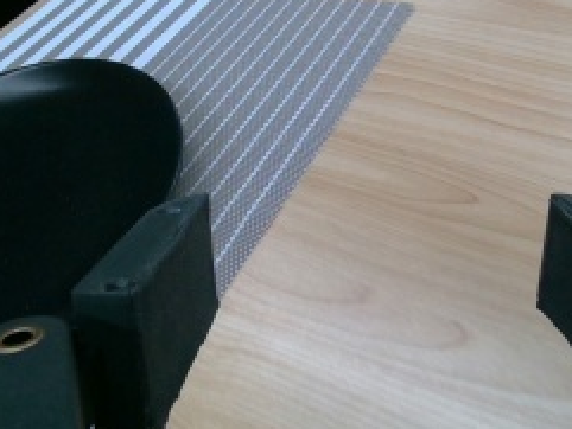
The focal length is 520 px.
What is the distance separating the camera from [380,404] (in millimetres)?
186

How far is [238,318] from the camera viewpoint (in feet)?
0.730

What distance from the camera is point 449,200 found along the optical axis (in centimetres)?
22.8

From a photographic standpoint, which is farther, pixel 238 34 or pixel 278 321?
pixel 238 34

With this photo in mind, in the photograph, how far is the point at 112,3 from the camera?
0.414 m

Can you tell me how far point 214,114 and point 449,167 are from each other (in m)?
0.140

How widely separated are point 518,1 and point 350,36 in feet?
0.346

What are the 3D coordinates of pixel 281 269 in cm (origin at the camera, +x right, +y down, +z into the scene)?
(-0.2, 2.4, 23.1)

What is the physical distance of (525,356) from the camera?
181 millimetres

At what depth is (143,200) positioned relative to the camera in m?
0.269

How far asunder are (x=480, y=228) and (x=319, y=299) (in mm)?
76

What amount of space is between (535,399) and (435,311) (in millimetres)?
47

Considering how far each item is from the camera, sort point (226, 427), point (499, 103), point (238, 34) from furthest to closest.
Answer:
point (238, 34) → point (499, 103) → point (226, 427)

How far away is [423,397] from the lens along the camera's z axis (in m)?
0.184

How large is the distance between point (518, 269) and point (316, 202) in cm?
9.6

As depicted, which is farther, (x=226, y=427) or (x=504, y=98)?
(x=504, y=98)

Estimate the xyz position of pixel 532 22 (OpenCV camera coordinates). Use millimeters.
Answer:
(144, -112, 284)

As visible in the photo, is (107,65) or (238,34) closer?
(107,65)

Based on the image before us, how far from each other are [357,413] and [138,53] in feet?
0.930

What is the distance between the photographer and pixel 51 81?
32.7 cm

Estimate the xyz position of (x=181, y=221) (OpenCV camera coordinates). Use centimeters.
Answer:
(-1.7, 0.1, 8.8)

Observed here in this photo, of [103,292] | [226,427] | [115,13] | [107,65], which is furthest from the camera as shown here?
[115,13]

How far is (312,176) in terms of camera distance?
0.845 feet
